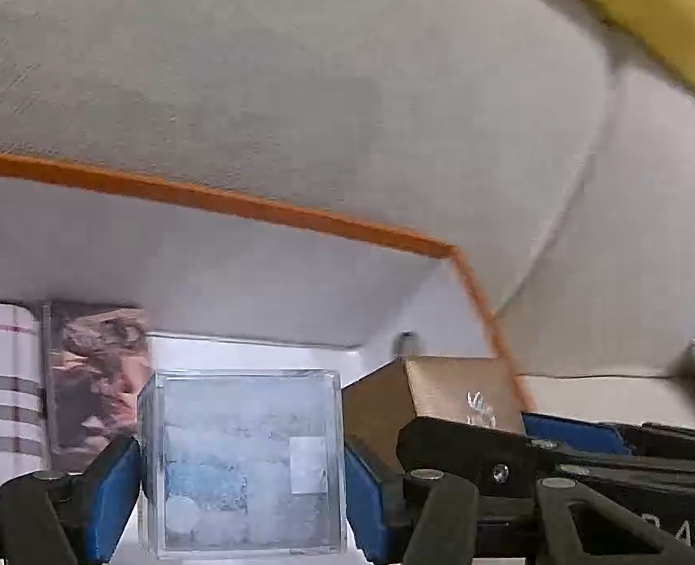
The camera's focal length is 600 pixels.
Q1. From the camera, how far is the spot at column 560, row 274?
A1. About 47.5 centimeters.

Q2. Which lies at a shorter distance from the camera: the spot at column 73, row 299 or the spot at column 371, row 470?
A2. The spot at column 371, row 470.

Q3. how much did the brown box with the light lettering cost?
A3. Can't tell from the photo.

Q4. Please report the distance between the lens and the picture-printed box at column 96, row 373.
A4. About 26.9 centimeters.

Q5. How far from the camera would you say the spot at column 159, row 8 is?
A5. About 22.2 centimeters.

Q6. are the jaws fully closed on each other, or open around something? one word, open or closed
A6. Open

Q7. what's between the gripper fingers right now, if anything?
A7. A clear square box with a pale blue and white picture or pattern inside it.

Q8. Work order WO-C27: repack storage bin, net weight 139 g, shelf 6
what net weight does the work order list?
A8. The work order lists a net weight of 139 g.

